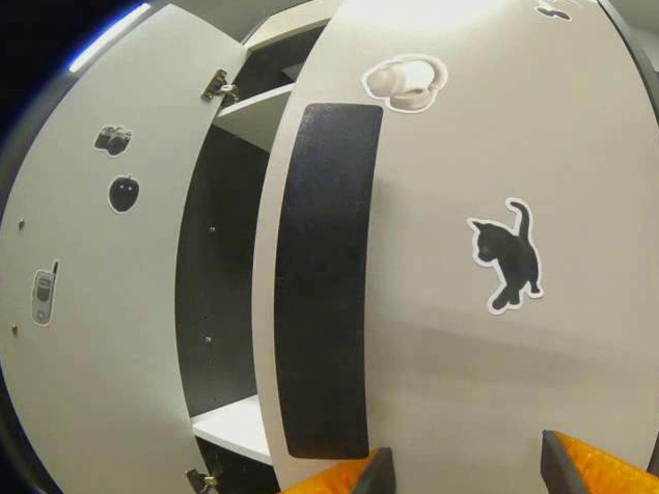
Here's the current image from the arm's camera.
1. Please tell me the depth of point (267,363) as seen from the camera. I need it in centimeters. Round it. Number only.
15
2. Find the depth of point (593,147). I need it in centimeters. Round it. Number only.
12
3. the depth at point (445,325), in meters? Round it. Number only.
0.13
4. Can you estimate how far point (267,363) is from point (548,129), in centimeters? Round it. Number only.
19
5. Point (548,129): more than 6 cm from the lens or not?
yes
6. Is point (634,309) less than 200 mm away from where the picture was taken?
yes
